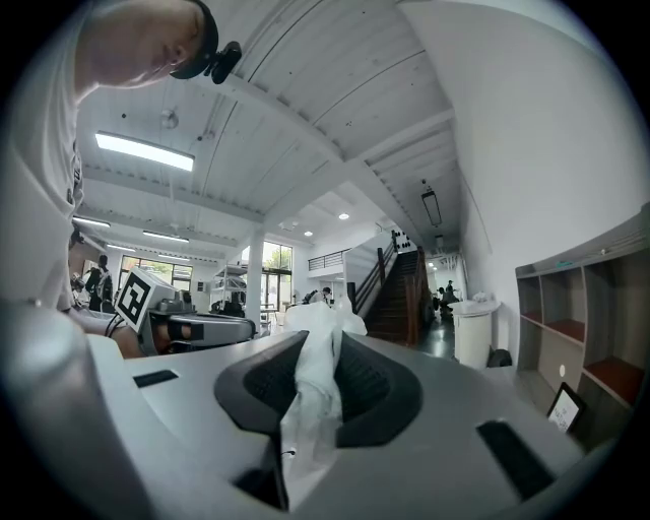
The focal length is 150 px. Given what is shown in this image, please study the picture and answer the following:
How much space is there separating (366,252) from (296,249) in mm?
3149

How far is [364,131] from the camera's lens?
135.0 centimetres

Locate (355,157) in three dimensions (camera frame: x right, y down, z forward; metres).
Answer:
(0.352, -1.083, 1.506)

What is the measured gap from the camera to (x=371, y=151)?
1416mm

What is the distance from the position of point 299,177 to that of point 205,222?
275.7 centimetres

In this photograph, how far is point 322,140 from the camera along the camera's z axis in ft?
4.49

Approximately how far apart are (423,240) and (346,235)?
2893 millimetres

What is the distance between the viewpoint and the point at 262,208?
279.9 cm

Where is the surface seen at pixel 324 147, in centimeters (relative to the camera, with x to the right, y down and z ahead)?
(0.4, -111.5, 138.7)

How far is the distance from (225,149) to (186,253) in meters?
5.46

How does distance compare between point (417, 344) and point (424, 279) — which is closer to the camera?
point (417, 344)

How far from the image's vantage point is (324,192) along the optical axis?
6.594ft

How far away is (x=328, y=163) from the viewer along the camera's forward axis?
1.82 meters

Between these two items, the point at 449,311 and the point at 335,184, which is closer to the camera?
the point at 335,184

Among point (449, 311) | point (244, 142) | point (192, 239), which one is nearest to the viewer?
point (244, 142)

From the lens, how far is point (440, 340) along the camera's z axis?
243.2 centimetres

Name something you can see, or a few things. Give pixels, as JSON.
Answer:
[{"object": "wrap", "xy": [316, 355]}, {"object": "shelf", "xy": [589, 305]}]

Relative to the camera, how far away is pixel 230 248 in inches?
184.20
